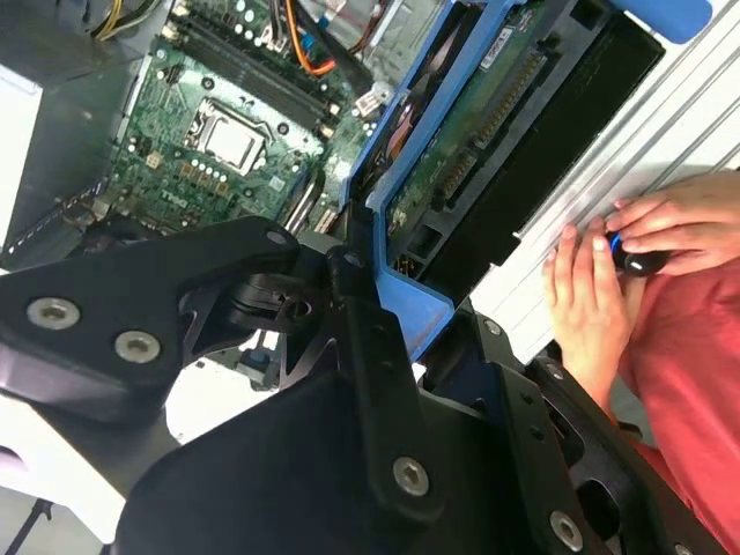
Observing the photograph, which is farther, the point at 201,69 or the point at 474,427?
the point at 201,69

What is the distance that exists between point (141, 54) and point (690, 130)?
1.731 feet

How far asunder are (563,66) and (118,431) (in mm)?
112

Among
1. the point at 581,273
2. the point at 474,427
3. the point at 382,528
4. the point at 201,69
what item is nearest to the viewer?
the point at 382,528

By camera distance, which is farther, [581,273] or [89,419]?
[581,273]

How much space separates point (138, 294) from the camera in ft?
0.252

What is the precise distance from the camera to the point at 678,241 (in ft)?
1.428

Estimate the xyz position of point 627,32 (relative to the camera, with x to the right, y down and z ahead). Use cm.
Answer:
(5.5, -5.1, 9.6)

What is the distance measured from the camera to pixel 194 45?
38.6 centimetres

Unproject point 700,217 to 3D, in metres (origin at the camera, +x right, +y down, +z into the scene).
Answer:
(0.314, -0.053, 0.428)

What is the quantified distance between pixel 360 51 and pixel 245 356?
269 mm

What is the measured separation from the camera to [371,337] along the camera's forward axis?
9.0 cm

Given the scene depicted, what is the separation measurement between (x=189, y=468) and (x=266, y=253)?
2.13 inches

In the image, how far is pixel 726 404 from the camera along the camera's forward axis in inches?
21.03

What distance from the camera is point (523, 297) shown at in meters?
0.557

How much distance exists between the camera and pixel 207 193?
46.3 centimetres

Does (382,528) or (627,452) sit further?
(627,452)

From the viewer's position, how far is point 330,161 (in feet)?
1.468

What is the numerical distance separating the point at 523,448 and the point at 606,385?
0.571 m

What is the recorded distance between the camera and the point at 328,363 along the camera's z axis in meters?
0.096

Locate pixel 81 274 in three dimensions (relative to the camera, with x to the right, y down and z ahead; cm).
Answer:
(-4.7, 0.0, 7.5)

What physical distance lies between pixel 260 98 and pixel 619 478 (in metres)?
0.402

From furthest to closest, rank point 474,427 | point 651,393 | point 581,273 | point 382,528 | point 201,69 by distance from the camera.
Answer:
point 651,393 > point 581,273 > point 201,69 > point 474,427 > point 382,528
